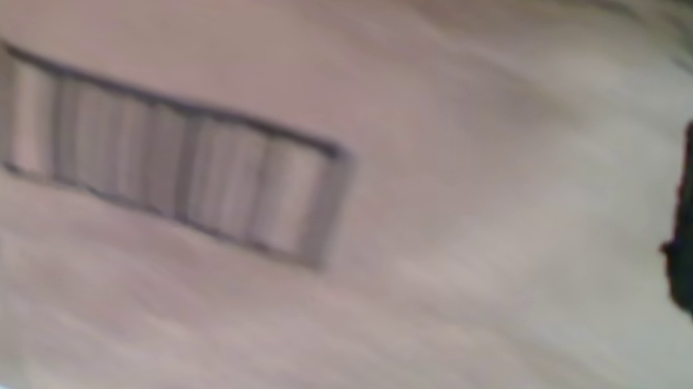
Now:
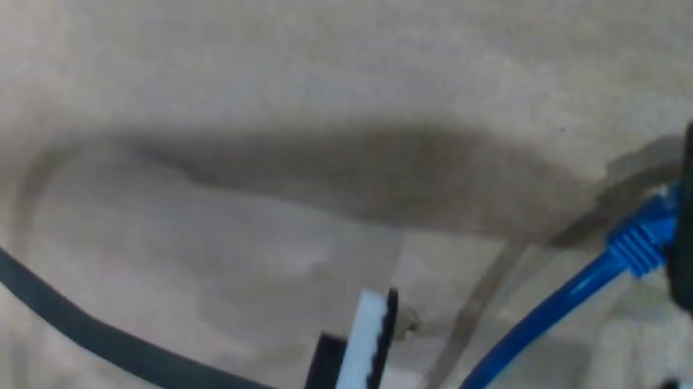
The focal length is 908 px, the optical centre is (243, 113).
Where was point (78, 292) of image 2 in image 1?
out of view
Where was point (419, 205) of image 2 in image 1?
out of view
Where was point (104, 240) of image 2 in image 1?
out of view
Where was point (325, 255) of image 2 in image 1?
out of view
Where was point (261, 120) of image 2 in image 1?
out of view
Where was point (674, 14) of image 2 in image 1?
out of view
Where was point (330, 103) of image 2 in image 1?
out of view
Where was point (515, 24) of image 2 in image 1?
out of view
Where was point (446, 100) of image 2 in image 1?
out of view
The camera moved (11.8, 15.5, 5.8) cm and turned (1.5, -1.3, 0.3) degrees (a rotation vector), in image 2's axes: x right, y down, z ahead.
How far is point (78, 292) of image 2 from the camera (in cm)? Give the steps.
Same point in image 1: out of view, so can't triangulate
Depth by eye ~ 32.5 cm
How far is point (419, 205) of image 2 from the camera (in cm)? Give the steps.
Same point in image 1: out of view, so can't triangulate
Depth by eye ~ 24.6 cm
